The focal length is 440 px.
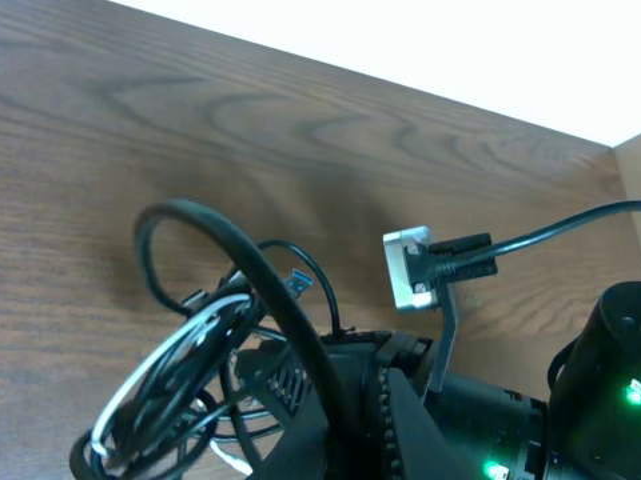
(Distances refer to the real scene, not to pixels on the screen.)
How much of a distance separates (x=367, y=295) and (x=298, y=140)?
18.8cm

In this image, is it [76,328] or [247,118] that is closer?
[76,328]

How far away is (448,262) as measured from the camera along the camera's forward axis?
19.6 cm

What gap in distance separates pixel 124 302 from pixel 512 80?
0.578 m

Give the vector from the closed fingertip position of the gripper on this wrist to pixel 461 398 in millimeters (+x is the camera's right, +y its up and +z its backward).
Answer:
(57, -39, -100)

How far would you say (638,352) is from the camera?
126 millimetres

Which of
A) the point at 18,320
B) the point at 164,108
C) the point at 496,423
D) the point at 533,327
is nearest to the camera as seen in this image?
the point at 496,423

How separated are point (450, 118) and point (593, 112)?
0.296 m

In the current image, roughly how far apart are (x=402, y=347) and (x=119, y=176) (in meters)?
0.294

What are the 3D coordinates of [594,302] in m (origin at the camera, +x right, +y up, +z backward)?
(0.437, -0.099, -0.649)

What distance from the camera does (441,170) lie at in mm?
578

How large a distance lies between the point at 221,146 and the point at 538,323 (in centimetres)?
47.4

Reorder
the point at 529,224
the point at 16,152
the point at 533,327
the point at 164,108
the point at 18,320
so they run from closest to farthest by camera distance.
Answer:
the point at 18,320 → the point at 16,152 → the point at 164,108 → the point at 533,327 → the point at 529,224

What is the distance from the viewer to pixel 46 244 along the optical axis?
35.5 cm

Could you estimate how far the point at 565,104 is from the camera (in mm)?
677

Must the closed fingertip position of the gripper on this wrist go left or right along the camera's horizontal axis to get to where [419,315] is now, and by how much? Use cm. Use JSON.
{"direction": "right", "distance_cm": 10.7}

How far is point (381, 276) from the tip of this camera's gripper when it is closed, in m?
0.394

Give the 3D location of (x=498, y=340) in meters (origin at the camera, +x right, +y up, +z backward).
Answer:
(0.229, -0.129, -0.536)

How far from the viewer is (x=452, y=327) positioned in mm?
201

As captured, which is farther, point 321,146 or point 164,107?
point 321,146

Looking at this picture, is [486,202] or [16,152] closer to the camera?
[16,152]

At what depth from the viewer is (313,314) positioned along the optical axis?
0.435 meters

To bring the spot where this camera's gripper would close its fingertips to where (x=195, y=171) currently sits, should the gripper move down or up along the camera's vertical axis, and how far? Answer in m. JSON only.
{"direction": "up", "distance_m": 0.099}

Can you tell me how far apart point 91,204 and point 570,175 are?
28.63 inches

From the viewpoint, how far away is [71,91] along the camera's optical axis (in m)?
0.397

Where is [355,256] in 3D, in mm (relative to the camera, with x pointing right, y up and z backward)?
(40, -18, -477)

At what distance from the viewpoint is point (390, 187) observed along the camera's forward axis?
0.530 m
